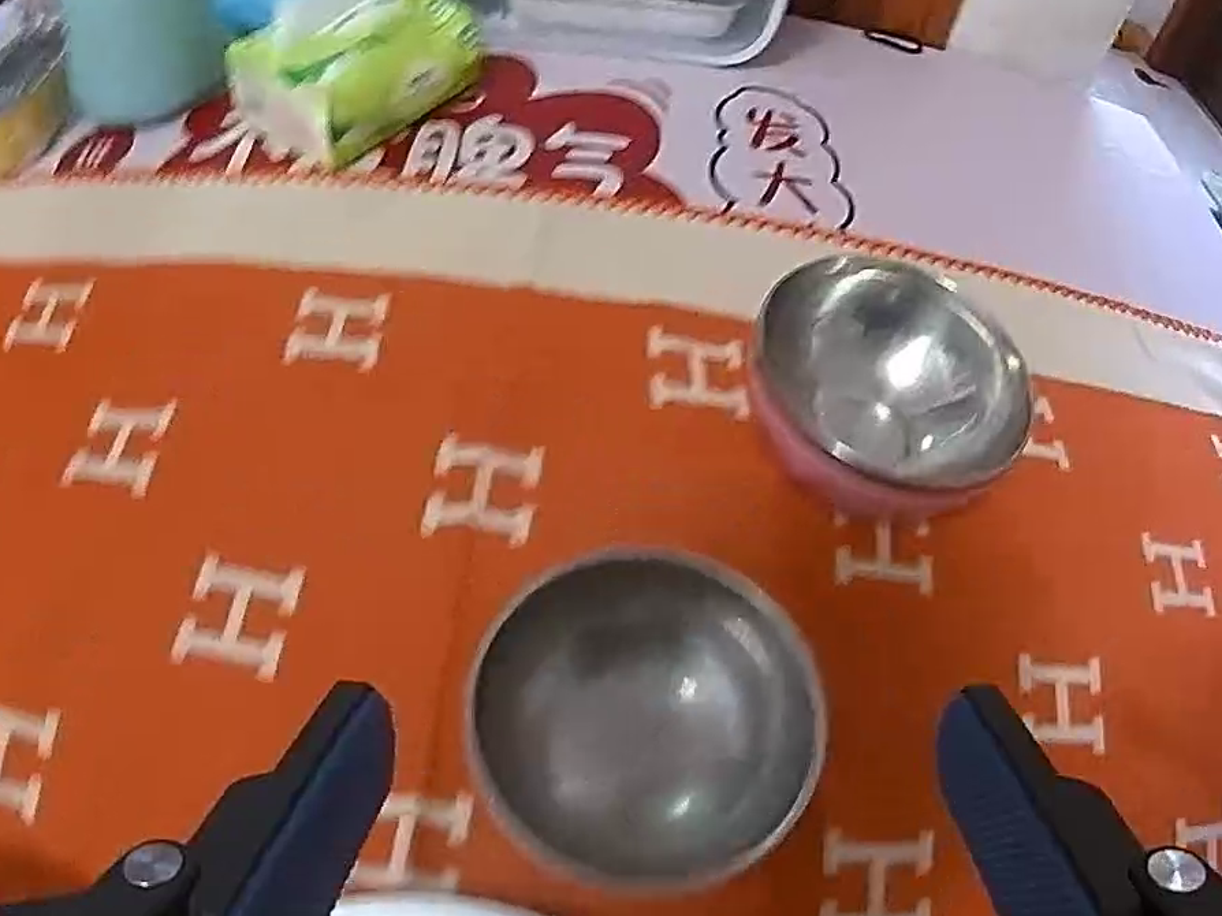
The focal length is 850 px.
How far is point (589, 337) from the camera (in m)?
0.394
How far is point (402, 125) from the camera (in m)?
0.459
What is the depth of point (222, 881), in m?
0.072
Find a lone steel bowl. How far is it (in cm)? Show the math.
Position in the image: (647, 712)
Edge pixels: (466, 722), (826, 722)
Size in pixels = 826 - 466 = 360 px
True size: about 11.0 cm
Distance from the camera = focal length * true size / size in pixels = 850 * 11.0 / 360 = 26.0 cm
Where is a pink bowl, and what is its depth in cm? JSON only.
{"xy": [887, 383], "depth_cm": 35.9}
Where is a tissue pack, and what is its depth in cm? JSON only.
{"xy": [354, 62], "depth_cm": 40.6}
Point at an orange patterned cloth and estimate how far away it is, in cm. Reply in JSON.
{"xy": [47, 506], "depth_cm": 30.1}
